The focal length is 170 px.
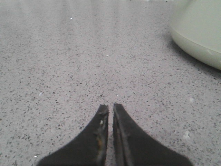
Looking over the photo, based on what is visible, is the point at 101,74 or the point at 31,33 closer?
the point at 101,74

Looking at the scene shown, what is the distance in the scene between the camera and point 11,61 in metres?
0.255

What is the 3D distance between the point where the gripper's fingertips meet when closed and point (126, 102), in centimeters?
7.4

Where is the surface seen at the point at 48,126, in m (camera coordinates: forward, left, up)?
(0.160, 0.059, -0.047)

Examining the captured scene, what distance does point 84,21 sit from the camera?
41.3 cm

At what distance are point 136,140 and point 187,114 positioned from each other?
0.129 m

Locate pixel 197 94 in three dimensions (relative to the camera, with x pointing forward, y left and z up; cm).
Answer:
(20.2, -10.2, -2.2)

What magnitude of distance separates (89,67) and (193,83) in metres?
0.141

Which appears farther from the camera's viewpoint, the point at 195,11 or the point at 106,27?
the point at 106,27

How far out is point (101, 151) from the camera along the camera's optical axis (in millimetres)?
60

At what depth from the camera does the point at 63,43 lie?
0.308m

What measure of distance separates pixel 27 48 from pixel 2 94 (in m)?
0.118

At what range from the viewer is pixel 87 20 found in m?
0.421

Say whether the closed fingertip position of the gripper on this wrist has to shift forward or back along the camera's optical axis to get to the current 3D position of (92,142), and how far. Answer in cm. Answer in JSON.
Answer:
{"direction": "back", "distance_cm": 4.9}

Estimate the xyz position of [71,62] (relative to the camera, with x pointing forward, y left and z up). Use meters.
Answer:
(0.255, 0.058, 0.020)

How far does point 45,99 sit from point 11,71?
0.083m

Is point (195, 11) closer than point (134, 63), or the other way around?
point (195, 11)

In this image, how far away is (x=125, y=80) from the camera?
22.1cm

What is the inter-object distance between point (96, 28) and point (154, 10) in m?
0.222

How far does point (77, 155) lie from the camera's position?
0.056 m

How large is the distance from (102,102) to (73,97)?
0.112 feet

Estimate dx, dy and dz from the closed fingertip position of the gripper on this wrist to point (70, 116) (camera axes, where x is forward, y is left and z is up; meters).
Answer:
(0.054, 0.040, -0.007)

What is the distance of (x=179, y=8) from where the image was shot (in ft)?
0.807

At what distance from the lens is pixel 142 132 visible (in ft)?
0.255

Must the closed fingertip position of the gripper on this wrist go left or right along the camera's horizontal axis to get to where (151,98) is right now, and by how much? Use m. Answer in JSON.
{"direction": "right", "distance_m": 0.048}

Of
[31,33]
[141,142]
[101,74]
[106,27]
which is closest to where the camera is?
[141,142]

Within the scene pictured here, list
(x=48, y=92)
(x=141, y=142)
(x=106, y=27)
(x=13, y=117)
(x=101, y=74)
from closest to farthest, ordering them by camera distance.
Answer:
(x=141, y=142)
(x=13, y=117)
(x=48, y=92)
(x=101, y=74)
(x=106, y=27)
